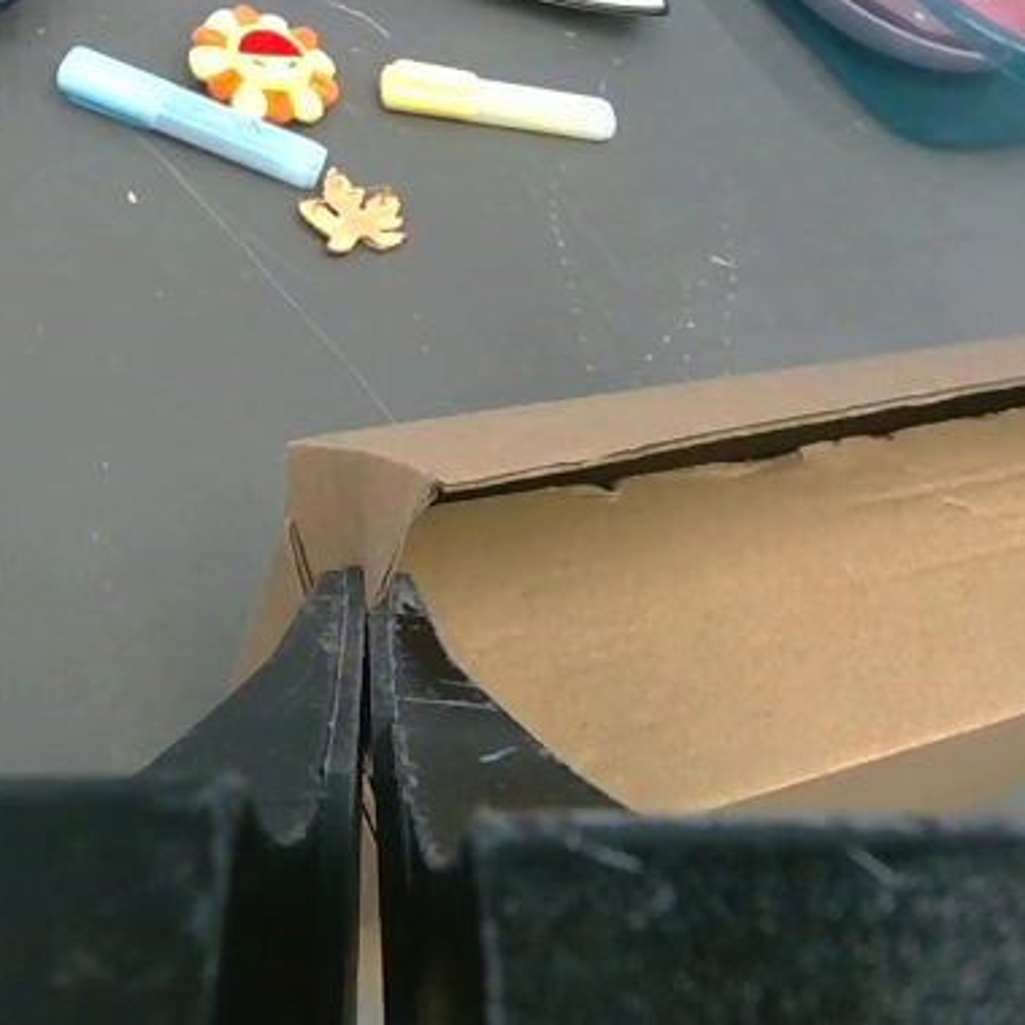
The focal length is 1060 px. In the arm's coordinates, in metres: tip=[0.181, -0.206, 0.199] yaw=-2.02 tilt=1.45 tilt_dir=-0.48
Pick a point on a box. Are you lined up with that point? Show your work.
Box: pixel (904, 582)
Going straight down, the gripper lands at: (369, 600)
Error right in the picture ≈ 0.109 m
Error up in the picture ≈ 0.026 m
Picture right, in the arm's axes = (cos(yaw), sin(yaw)) = (cos(-2.02), sin(-2.02)) = (-0.434, -0.901)
Picture up, in the arm's axes = (-sin(yaw), cos(yaw)) = (0.901, -0.434)
Move = error right * picture right + error up * picture up = 0.109 * (-0.434, -0.901) + 0.026 * (0.901, -0.434) = (-0.024, -0.109) m
Goal = tip + move = (0.181, -0.206) + (-0.024, -0.109) = (0.157, -0.315) m
Distance to move = sqrt((-0.024)^2 + (-0.109)^2) = 0.112 m
Lined up (within 0.02 m)? 0.112 >= 0.02, so no
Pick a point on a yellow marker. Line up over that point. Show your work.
Yellow marker: pixel (412, 85)
Going straight down, the gripper lands at: (369, 600)
Error right in the picture ≈ 0.060 m
Error up in the picture ≈ 0.354 m
Picture right, in the arm's axes = (cos(yaw), sin(yaw)) = (cos(-2.02), sin(-2.02)) = (-0.434, -0.901)
Picture up, in the arm's axes = (-sin(yaw), cos(yaw)) = (0.901, -0.434)
Move = error right * picture right + error up * picture up = 0.060 * (-0.434, -0.901) + 0.354 * (0.901, -0.434) = (0.293, -0.208) m
Goal = tip + move = (0.181, -0.206) + (0.293, -0.208) = (0.474, -0.414) m
Distance to move = sqrt(0.293^2 + (-0.208)^2) = 0.359 m
Lined up before the move (within 0.02 m)? 0.359 >= 0.02, so no
